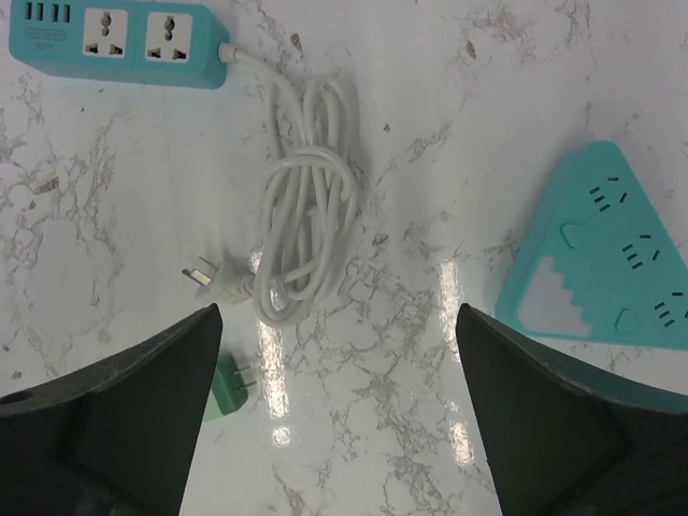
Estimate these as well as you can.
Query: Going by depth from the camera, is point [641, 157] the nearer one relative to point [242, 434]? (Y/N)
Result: Y
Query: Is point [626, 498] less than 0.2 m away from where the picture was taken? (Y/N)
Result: Y
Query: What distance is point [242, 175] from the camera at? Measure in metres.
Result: About 0.328 m
